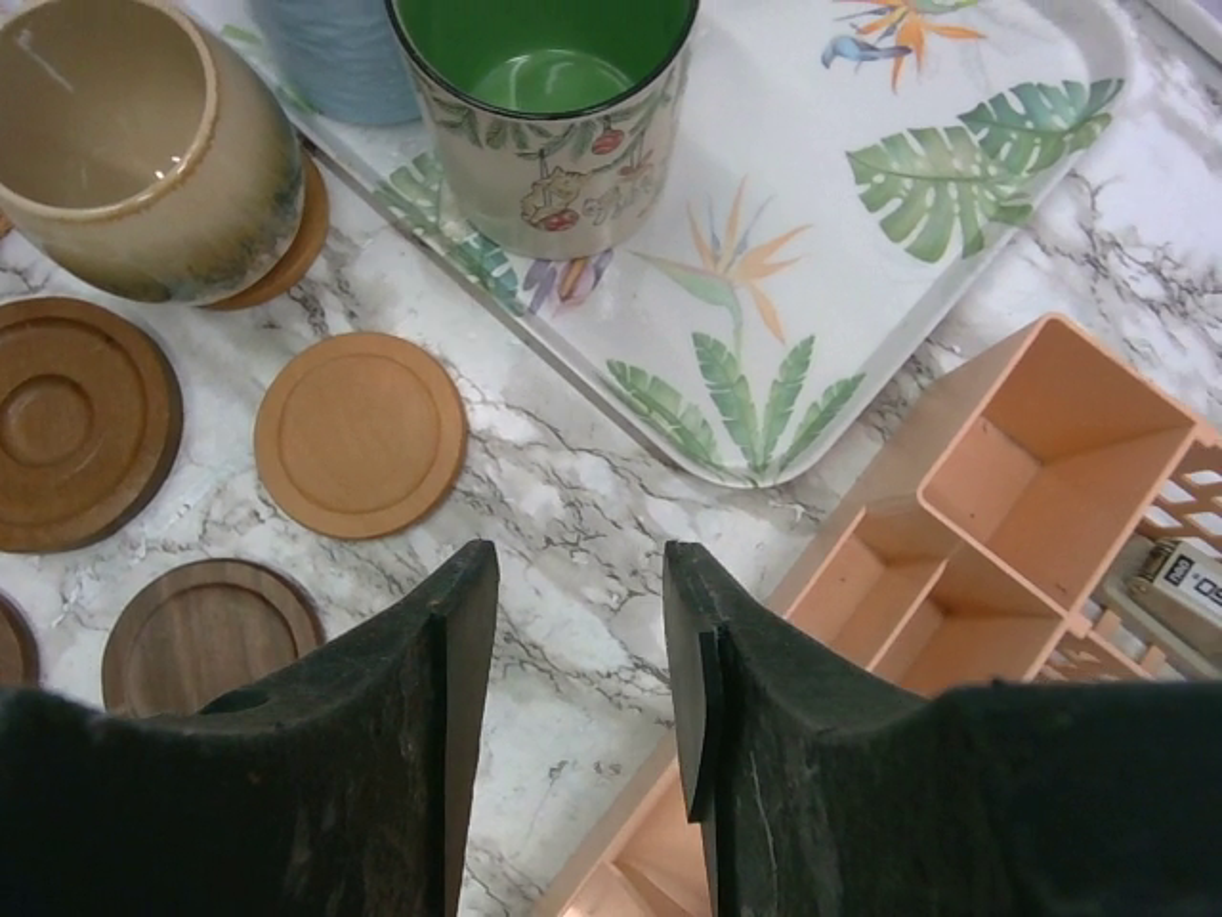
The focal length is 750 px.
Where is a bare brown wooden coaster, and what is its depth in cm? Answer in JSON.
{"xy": [90, 400], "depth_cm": 31.7}
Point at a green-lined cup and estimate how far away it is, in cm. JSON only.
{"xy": [548, 96], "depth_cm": 33.5}
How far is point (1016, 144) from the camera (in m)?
0.356
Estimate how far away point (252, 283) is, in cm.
30.6
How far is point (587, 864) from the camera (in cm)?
27.3
